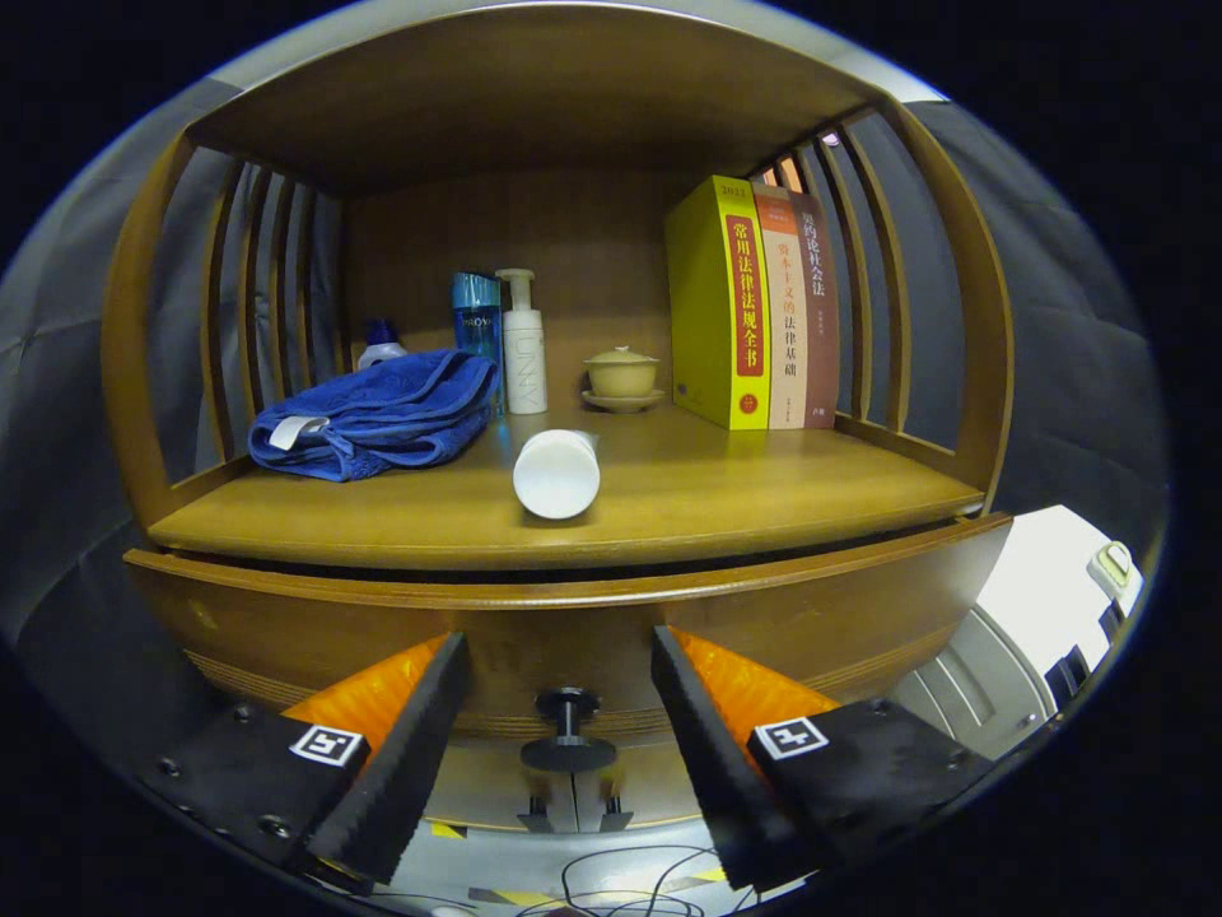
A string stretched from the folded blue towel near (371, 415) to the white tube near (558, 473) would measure 161 mm.
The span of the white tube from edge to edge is 38 mm.
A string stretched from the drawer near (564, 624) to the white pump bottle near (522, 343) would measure 387 mm.
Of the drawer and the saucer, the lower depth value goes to the drawer.
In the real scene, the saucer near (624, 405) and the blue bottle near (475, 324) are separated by 190 mm, point to point.
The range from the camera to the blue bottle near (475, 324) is 416 mm.
